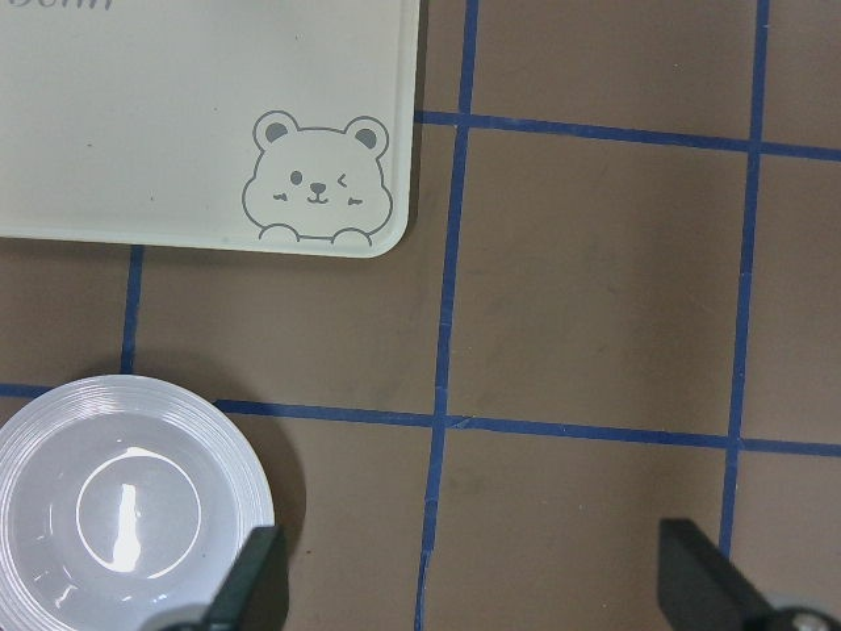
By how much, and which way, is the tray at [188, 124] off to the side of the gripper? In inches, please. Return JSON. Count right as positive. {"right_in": -8}
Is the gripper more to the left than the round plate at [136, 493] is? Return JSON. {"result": false}
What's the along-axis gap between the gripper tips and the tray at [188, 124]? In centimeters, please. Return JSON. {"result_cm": 34}
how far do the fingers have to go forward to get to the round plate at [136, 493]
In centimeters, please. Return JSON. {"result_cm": 30}
